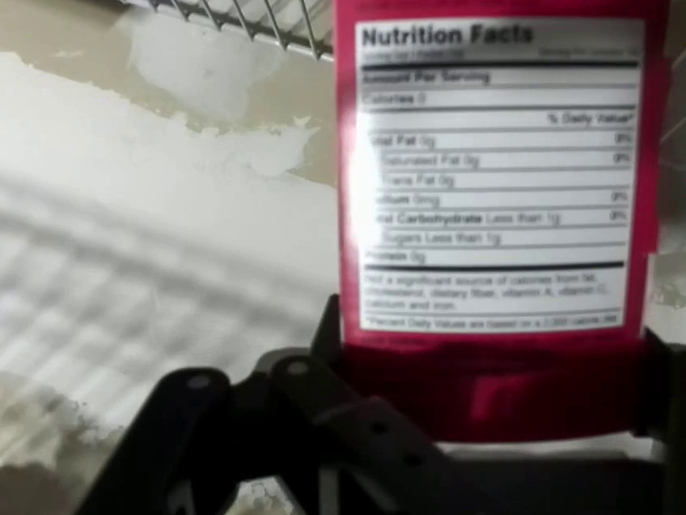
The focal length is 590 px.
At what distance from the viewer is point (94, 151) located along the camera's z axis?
44.2cm

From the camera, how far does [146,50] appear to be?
17.87 inches

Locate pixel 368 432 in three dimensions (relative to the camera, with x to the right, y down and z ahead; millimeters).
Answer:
(4, 27, 93)

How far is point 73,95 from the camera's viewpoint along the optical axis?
1.483 feet

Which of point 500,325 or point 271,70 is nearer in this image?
point 500,325

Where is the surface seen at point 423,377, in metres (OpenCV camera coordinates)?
(0.017, 0.026, 0.127)

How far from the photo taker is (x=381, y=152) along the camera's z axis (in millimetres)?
120

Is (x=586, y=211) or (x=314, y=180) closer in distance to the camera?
(x=586, y=211)

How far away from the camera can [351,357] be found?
5.10 inches

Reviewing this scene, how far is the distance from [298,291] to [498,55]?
0.307 meters

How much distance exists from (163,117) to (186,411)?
37.8 cm

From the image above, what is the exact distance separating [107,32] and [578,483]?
1.564ft

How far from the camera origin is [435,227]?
12.2cm

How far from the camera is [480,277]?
0.123 metres

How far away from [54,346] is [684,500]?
419 mm

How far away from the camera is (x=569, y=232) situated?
0.398ft

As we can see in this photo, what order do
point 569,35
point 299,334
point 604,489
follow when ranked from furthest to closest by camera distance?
1. point 299,334
2. point 569,35
3. point 604,489

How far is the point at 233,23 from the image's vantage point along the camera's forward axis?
0.415 m

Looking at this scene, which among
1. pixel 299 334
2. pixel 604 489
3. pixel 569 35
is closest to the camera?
pixel 604 489

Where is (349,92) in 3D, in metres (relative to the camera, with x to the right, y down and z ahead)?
(0.001, -0.033, 0.118)

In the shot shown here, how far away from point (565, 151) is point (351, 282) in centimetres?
5.1

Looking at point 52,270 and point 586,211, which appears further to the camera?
point 52,270

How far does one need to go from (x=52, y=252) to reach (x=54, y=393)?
3.87 inches
